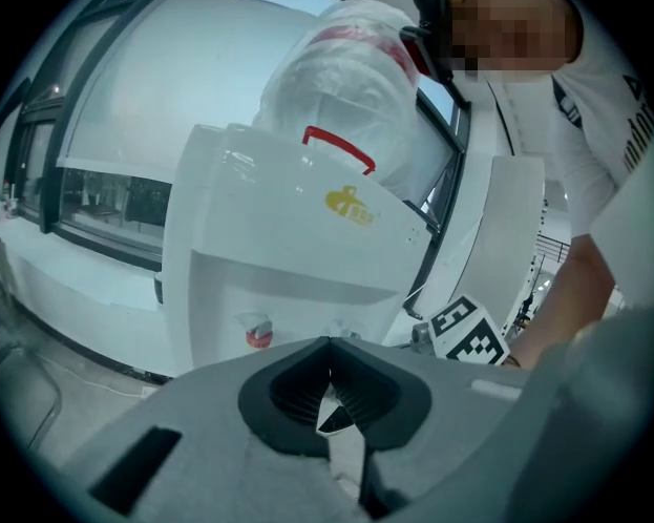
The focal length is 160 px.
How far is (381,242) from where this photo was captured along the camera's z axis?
163 millimetres

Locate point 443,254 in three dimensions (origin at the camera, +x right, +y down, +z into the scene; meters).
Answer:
(0.908, -0.052, 1.074)

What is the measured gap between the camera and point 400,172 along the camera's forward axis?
242mm

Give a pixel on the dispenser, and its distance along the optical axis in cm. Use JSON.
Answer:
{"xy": [287, 236], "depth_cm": 12.2}

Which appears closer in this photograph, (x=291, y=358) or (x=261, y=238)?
(x=291, y=358)

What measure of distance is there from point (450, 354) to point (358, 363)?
10.7cm

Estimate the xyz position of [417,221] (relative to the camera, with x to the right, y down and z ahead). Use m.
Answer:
(0.113, -0.051, 0.180)

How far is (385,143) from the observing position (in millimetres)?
193

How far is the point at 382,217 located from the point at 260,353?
155 millimetres

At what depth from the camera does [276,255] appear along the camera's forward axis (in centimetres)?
12.3

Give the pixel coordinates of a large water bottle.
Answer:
(350, 80)

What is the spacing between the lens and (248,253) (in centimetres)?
11.4

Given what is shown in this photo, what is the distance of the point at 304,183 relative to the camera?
11.4 centimetres

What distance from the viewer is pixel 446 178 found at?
107.2 centimetres

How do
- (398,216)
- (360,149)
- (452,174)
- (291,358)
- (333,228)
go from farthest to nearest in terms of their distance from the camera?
(452,174)
(360,149)
(398,216)
(333,228)
(291,358)

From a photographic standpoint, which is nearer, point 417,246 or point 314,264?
point 314,264

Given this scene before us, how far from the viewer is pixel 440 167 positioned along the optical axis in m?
1.070

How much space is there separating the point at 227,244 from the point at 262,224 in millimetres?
31

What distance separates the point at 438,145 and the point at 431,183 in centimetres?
32.4
